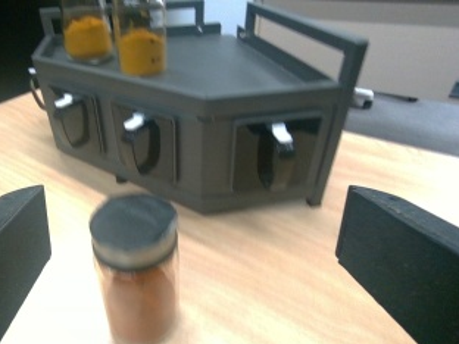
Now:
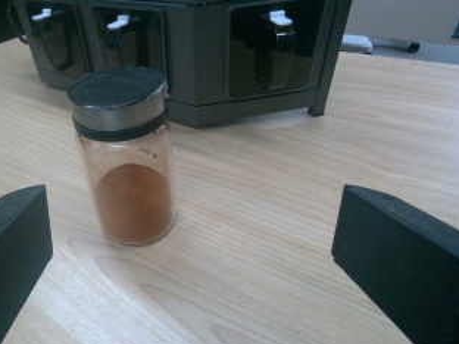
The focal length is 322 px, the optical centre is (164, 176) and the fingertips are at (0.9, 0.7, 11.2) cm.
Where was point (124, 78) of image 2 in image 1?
[139, 210]
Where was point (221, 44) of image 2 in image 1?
[227, 151]
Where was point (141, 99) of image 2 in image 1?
[155, 239]
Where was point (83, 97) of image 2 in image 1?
[103, 232]
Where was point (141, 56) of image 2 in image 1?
[153, 147]
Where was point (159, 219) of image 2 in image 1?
[164, 325]
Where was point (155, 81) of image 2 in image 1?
[166, 216]
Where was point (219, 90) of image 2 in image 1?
[224, 187]
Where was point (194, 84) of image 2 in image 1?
[202, 181]
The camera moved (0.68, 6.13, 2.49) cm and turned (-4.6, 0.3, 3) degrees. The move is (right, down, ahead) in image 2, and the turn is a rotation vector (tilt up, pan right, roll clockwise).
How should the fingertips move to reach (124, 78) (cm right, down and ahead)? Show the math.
Same point in image 1: (139, 210)
Lens distortion: small
Corrected for the turn = (139, 210) rotated by (4.6, -0.3, -3) degrees = (139, 185)
Disparity in y = 185 - 78 = 107 px
Pixels from centre = 185 - 176 = 9 px
Depth = (focal length * move down - pixels from centre * move ahead) / disparity = (322 * 6.13 - 9 * 2.49) / 107 = (1973.86 - 22.41) / 107 = 1951.45 / 107 = 18.2 cm
Right of the camera = (x - centre x) * depth / focal length = (124 - 164) * 18.2 / 322 = -2.3 cm
Down from the camera = (y - centre y) * depth / focal length = (78 - 176) * 18.2 / 322 = -5.5 cm
From the fingertips = (right, down, depth) - fingertips = (-2.3, -5.5, 18.2) - (0.9, 0.7, 11.2) = (-3.2, -6.2, 7.0) cm
Is that point where the fingertips would close? no
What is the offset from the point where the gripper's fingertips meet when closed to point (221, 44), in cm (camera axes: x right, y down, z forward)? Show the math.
Same point in image 1: (227, 151)
Lens distortion: small
Corrected for the turn = (227, 151) rotated by (4.6, -0.3, -3) degrees = (224, 122)
Disparity in y = 122 - 44 = 78 px
Pixels from centre = 122 - 176 = -54 px
Depth = (focal length * move down - pixels from centre * move ahead) / disparity = (322 * 6.13 - (-54) * 2.49) / 78 = (1973.86 - (-134.46)) / 78 = 2108.32 / 78 = 27.0 cm
Right of the camera = (x - centre x) * depth / focal length = (221 - 164) * 27.0 / 322 = 4.8 cm
Down from the camera = (y - centre y) * depth / focal length = (44 - 176) * 27.0 / 322 = -11.1 cm
From the fingertips = (right, down, depth) - fingertips = (4.8, -11.1, 27.0) - (0.9, 0.7, 11.2) = (3.9, -11.8, 15.8) cm
Is that point where the fingertips would close? no
